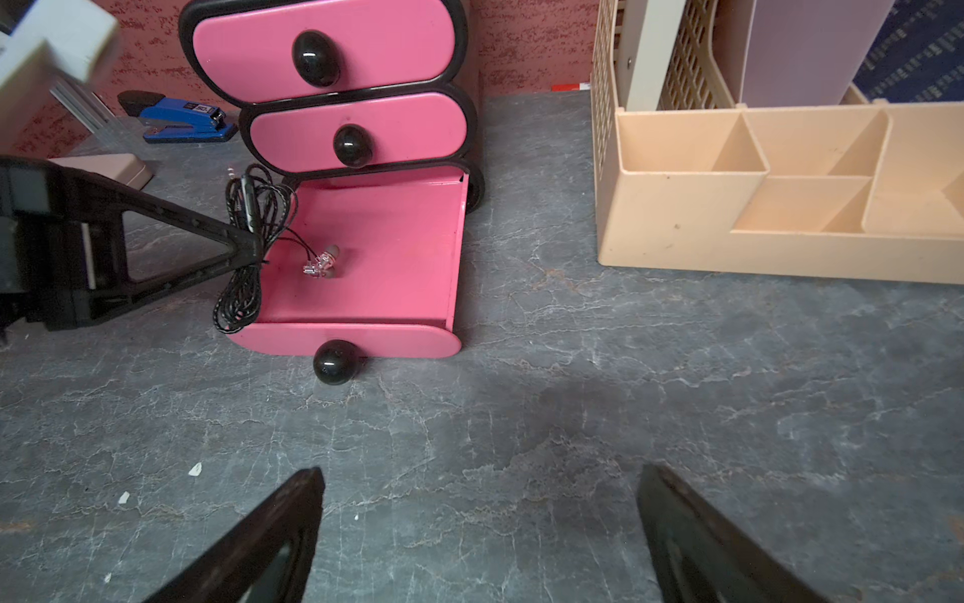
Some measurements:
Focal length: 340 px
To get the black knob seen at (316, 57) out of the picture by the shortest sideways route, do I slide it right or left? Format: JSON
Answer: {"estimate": "left"}
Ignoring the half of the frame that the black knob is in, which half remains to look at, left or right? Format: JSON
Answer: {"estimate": "right"}
